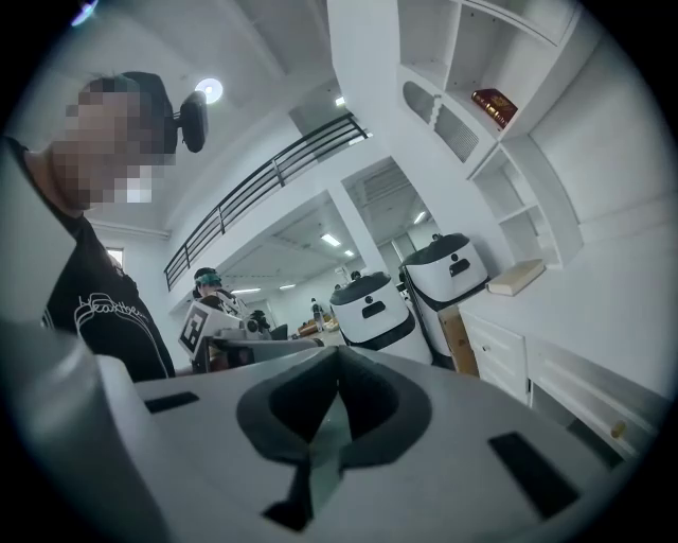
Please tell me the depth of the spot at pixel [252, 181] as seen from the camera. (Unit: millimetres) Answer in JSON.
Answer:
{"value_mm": 2657}
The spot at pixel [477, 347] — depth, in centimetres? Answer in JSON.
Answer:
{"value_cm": 51.9}
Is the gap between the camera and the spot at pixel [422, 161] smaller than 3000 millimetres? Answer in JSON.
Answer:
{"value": true}
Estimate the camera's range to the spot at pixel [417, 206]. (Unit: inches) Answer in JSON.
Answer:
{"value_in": 184.0}
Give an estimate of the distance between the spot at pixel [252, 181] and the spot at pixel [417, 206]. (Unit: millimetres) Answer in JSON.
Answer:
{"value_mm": 4726}
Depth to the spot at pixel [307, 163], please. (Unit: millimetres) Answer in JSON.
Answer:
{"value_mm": 2363}
